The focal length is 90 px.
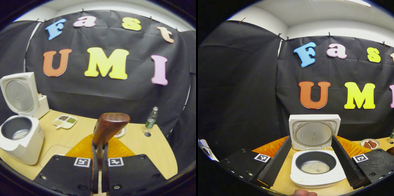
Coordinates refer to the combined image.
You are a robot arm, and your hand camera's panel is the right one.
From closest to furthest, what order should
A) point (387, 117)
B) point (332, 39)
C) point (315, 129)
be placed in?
point (315, 129)
point (387, 117)
point (332, 39)

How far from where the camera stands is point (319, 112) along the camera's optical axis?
834 millimetres

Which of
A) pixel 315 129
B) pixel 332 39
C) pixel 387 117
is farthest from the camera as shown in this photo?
pixel 332 39

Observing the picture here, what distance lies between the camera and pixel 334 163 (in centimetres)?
27.3

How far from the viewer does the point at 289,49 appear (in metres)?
0.922

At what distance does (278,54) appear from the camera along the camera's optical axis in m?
0.934

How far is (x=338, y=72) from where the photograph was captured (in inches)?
30.03

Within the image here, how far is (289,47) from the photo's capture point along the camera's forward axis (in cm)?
92.1

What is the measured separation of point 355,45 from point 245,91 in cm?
124.8

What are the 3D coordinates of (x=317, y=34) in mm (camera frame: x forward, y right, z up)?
(805, 215, 937)

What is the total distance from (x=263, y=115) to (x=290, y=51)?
2.858 ft

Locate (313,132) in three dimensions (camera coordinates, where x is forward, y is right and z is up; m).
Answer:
(0.376, 0.078, -0.189)

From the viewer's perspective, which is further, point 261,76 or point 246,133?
point 261,76

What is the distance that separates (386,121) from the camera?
508 mm

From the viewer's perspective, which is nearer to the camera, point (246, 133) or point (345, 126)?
point (246, 133)

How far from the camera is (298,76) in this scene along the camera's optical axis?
35.74 inches

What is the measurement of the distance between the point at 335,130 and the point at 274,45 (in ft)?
3.596

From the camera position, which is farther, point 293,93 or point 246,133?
point 293,93

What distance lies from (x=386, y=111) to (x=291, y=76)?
1137 millimetres

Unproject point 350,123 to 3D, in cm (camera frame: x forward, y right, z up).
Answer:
(70.9, 53.0, -29.9)

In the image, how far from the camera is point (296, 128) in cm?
36.9

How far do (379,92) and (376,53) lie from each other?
0.544m

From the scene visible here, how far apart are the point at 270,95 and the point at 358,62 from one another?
3.318ft
